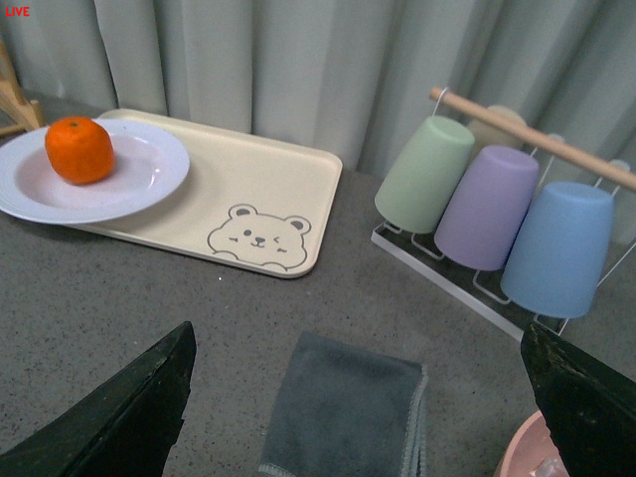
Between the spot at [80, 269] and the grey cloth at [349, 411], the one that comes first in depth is the grey cloth at [349, 411].
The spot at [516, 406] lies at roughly 35.7 centimetres from the camera.
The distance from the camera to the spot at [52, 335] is 35.1 centimetres.
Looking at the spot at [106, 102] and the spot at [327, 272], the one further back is the spot at [106, 102].
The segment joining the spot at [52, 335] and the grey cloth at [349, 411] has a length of 27.1 centimetres.
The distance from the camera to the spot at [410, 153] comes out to 40.3 centimetres.
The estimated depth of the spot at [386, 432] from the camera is 31.3 centimetres.
